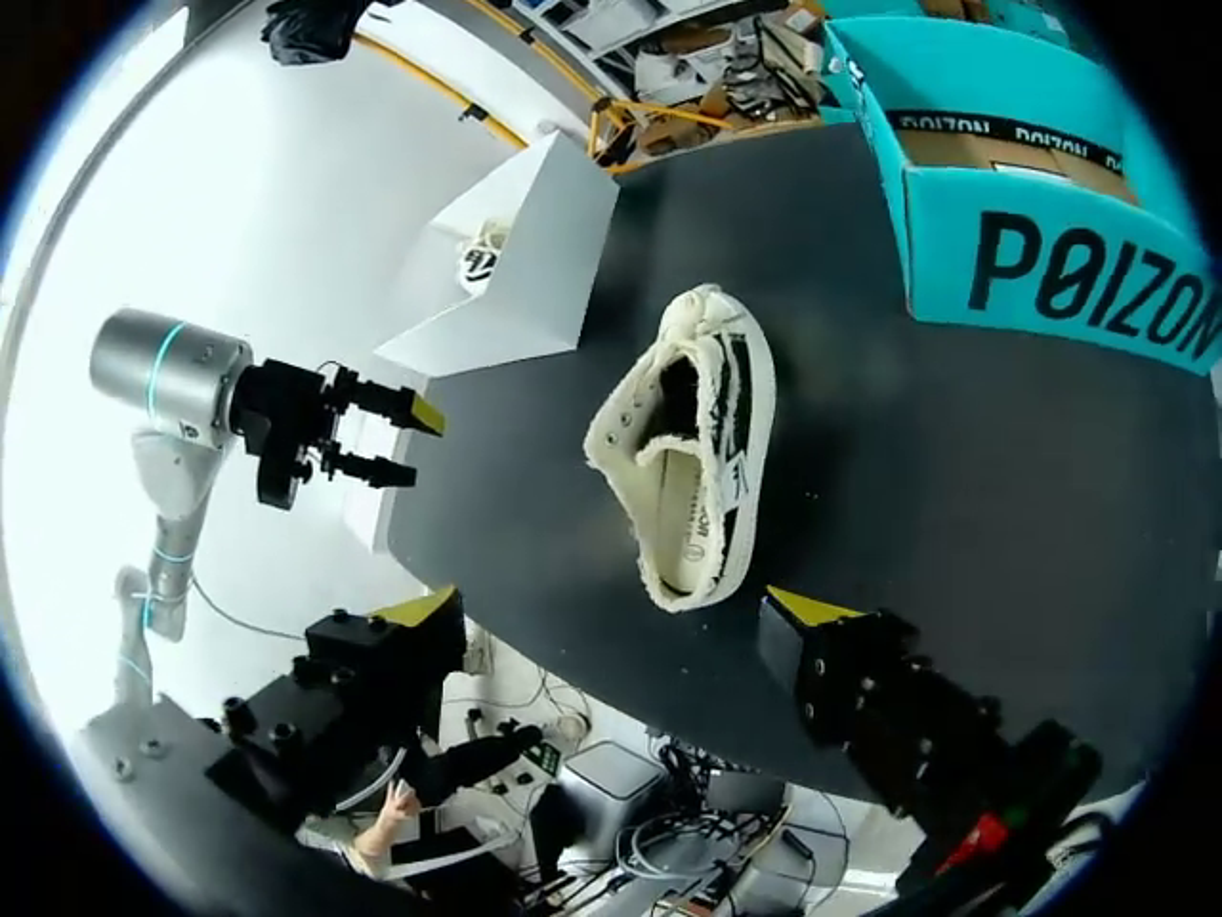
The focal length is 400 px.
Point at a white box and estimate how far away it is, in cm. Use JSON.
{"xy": [505, 258], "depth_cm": 37.2}
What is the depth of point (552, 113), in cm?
156.8
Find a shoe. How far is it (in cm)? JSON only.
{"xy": [692, 449], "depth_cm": 24.9}
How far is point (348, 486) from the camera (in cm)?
130.1
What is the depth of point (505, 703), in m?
1.404
